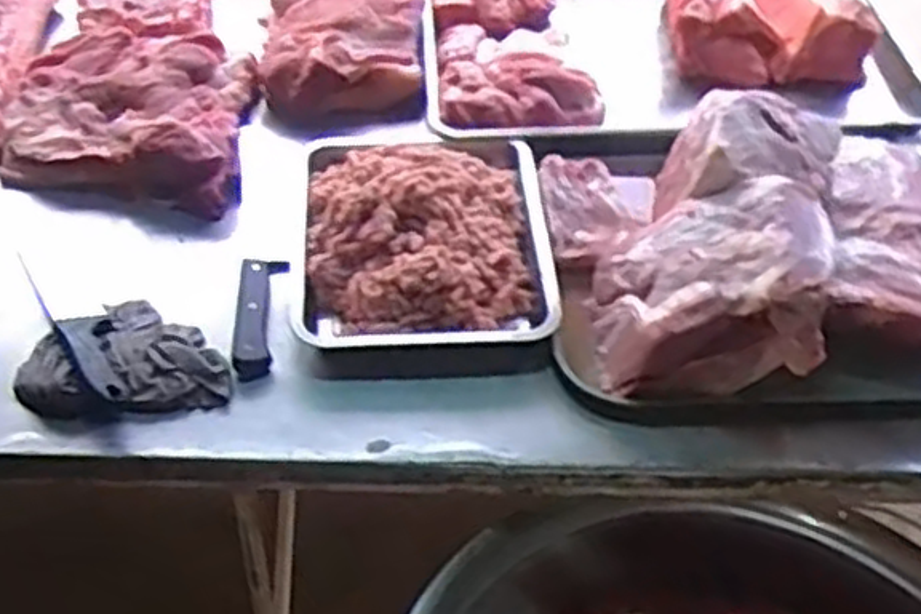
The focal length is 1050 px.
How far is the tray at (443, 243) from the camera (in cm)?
106.7
